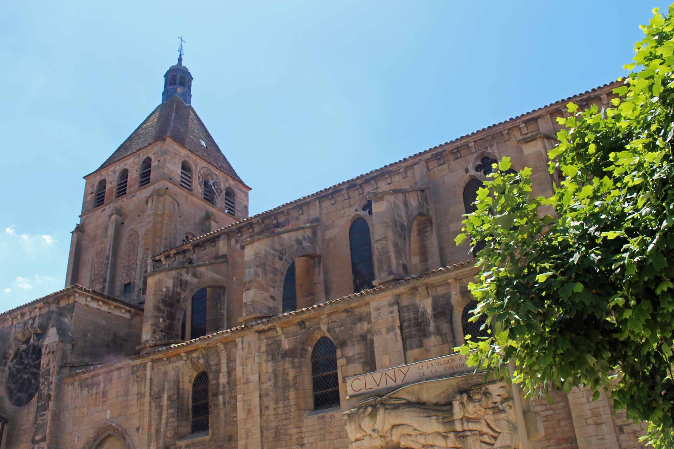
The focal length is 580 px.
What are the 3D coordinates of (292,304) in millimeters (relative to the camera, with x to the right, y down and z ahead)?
(-1520, 2719, 19955)

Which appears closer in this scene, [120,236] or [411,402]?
[411,402]

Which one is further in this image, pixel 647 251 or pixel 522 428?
pixel 522 428

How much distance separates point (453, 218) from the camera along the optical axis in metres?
17.5

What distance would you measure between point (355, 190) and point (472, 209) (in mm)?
4015

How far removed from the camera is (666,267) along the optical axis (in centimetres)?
496

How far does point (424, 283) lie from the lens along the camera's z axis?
13734 mm

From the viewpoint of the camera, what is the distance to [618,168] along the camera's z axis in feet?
18.8

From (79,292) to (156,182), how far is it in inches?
339

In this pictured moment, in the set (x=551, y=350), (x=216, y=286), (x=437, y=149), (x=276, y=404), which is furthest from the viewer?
(x=216, y=286)

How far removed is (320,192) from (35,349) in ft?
39.7

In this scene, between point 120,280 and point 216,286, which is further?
point 120,280

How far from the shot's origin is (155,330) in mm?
19757

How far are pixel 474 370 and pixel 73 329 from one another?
16.5m

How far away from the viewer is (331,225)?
19.7 meters

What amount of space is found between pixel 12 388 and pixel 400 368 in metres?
18.1

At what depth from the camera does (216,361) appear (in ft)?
55.3

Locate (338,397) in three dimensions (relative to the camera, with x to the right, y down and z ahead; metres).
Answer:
(0.04, 4.37, 14.77)

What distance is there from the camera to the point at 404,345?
45.1 feet

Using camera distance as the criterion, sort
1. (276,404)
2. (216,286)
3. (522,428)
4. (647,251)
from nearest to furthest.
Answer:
(647,251)
(522,428)
(276,404)
(216,286)

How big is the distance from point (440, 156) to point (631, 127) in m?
12.1

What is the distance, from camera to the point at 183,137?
31.3 meters

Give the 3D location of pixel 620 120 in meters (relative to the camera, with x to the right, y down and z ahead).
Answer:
(3.22, -1.18, 6.56)
